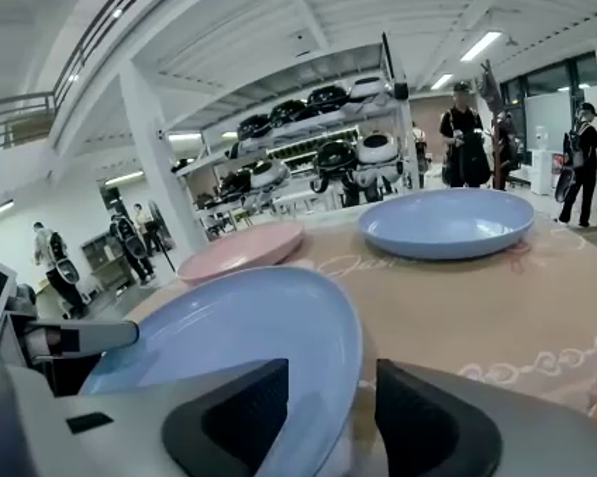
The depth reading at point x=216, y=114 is 6.1 ft.
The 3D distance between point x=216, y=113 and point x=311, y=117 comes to 3.3 ft.
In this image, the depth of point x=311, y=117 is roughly 4.6 ft.
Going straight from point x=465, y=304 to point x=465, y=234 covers 0.5 ft.
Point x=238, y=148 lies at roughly 4.9 ft from the camera.
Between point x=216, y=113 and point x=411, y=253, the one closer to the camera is point x=411, y=253.
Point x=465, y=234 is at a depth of 0.8 ft.
